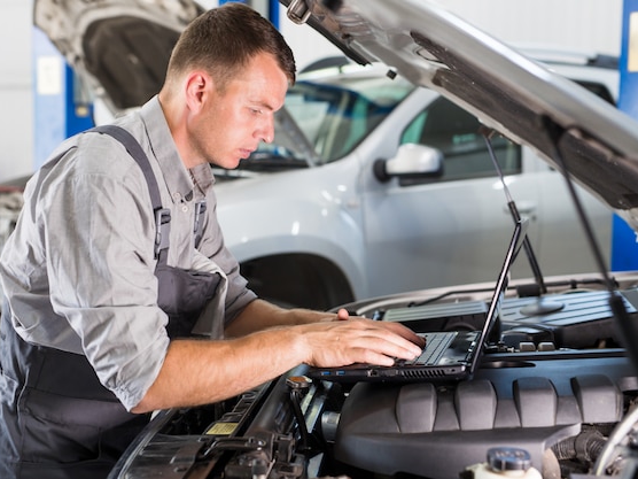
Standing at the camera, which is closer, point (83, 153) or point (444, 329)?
point (83, 153)

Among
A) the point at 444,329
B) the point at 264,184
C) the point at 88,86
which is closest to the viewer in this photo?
the point at 444,329

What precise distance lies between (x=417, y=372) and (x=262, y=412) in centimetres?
28

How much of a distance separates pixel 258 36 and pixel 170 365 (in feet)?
2.18

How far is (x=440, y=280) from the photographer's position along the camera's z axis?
410cm

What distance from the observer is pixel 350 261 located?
12.5 ft

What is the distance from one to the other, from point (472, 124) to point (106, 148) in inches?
116

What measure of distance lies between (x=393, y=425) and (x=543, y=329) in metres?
0.64

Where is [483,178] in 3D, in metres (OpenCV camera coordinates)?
(0.78, -0.29, 4.22)

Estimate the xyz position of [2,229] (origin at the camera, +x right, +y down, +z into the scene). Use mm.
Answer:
(-1339, -44, 3760)

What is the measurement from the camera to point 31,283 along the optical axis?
1.67m

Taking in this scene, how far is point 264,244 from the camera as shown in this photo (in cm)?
353

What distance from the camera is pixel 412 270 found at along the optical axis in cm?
404

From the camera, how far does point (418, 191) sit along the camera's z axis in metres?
4.05

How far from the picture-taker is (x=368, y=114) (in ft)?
13.5

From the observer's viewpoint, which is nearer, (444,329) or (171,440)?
(171,440)

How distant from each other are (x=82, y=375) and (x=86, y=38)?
254cm

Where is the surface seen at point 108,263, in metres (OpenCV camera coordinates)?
(-0.35, 0.04, 1.47)

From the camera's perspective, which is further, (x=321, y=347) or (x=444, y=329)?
(x=444, y=329)

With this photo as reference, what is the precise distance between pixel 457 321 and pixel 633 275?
2.78 feet

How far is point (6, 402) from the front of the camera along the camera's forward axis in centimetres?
175

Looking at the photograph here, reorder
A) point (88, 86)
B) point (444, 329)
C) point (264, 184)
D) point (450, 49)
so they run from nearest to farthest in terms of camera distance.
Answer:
1. point (450, 49)
2. point (444, 329)
3. point (264, 184)
4. point (88, 86)

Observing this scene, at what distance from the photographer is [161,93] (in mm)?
1829
